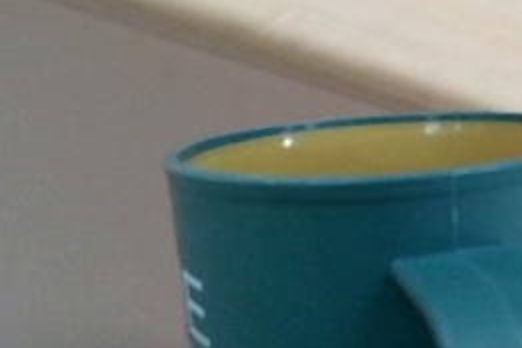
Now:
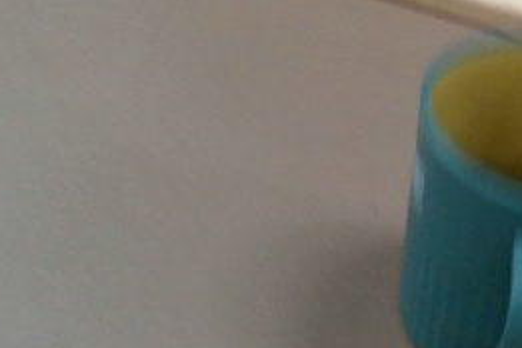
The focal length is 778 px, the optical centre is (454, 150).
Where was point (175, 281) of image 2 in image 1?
out of view
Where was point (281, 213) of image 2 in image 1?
out of view
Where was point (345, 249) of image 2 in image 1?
out of view
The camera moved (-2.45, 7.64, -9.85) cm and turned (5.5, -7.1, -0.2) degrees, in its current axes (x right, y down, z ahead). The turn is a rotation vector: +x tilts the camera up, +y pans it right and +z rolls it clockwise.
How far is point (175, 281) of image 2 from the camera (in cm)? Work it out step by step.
Same point in image 1: out of view, so can't triangulate
Depth ≈ 28.1 cm
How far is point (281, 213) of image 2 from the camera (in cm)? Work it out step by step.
Same point in image 1: out of view, so can't triangulate
Depth ≈ 31.4 cm
